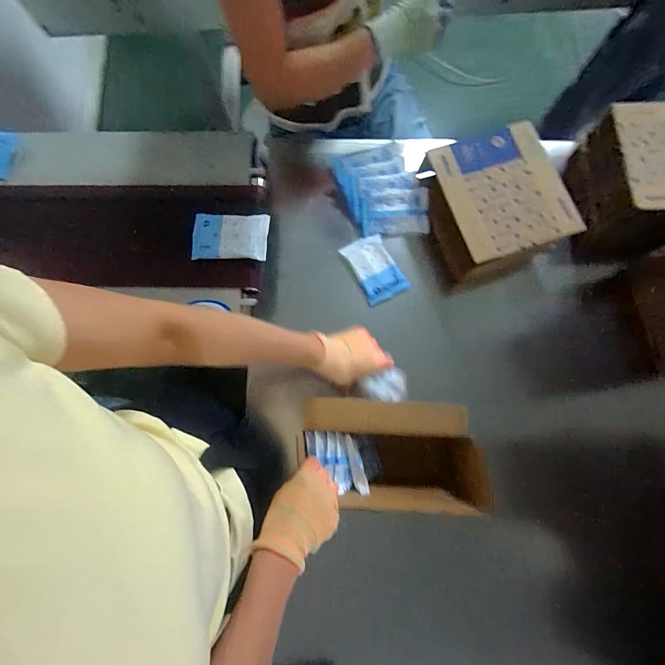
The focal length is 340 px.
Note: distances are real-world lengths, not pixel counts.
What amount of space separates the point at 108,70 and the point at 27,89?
0.949 ft

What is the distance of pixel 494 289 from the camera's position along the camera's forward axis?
72.3 cm

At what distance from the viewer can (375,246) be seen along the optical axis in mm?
677

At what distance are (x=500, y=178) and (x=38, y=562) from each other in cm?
73.1

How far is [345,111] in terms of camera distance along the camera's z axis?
2.594 ft

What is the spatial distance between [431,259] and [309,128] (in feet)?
1.42

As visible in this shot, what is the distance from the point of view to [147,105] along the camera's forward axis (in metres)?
1.09

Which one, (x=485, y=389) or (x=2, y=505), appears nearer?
(x=2, y=505)

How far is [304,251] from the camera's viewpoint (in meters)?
0.73

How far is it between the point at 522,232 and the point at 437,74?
1.27 meters

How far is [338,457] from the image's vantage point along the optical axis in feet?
1.64

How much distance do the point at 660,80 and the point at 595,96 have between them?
0.515 ft

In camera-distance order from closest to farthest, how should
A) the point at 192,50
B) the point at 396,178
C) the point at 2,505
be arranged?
the point at 2,505 < the point at 396,178 < the point at 192,50

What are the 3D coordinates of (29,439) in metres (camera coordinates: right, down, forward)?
(-0.151, 0.053, 0.171)

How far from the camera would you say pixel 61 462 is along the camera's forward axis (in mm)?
177

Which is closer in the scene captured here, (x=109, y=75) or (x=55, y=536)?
(x=55, y=536)

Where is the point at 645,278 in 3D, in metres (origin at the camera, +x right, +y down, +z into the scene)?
(0.541, -0.093, 0.594)

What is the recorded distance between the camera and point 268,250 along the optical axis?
59.5 cm

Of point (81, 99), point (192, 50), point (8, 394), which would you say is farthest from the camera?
point (81, 99)

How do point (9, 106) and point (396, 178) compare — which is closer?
point (396, 178)

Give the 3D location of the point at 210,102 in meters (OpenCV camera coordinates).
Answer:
(-0.401, -0.759, 1.132)

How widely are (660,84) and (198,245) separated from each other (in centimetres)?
147.7

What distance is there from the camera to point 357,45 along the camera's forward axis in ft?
1.95
